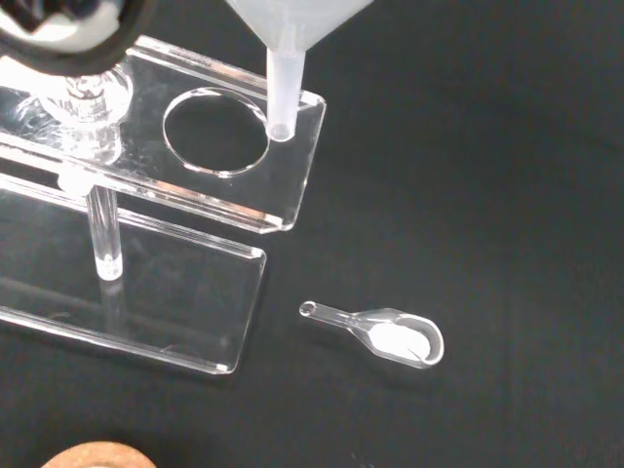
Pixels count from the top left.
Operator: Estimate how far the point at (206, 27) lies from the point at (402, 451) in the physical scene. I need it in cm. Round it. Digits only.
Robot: 39
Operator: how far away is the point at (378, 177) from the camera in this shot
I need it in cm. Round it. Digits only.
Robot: 50
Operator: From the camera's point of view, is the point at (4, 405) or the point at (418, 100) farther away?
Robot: point at (418, 100)
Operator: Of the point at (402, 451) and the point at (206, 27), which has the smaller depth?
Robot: point at (402, 451)
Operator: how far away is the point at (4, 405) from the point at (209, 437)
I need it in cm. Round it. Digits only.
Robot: 12
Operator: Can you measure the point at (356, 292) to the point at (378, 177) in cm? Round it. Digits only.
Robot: 11
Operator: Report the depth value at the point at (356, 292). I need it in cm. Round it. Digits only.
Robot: 44
